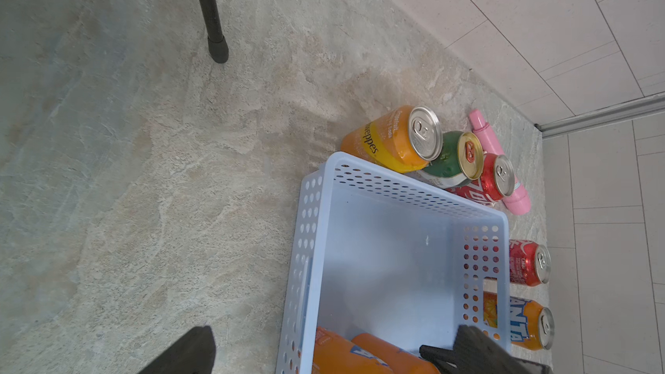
how far is the red can located at <529, 255> off the gripper centerline, left or right in cm?
Answer: 28.1 cm to the right, roughly.
how far is the orange can located at <399, 141> off the gripper centerline, left or right in cm?
Answer: 6.2 cm to the right, roughly.
Distance the end effector must still advance to come level with the orange can located at <399, 141> in cm?
Answer: Approximately 18.3 cm.
How far does the arm still need to advance before the fingertips are even with the red can located at <529, 255> in cm?
Answer: Roughly 23.1 cm.
